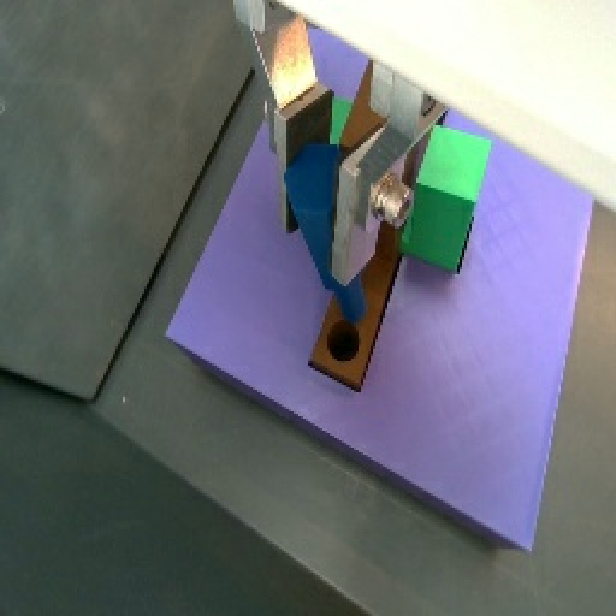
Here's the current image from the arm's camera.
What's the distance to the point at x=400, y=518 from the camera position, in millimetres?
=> It's about 243 millimetres away.
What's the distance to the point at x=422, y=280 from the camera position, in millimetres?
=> It's about 233 millimetres away.
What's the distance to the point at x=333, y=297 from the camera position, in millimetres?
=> It's about 230 millimetres away.
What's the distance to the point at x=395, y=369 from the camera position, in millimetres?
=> It's about 219 millimetres away.
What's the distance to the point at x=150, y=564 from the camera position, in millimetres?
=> It's about 190 millimetres away.
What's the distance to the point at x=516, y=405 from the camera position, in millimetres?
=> It's about 201 millimetres away.
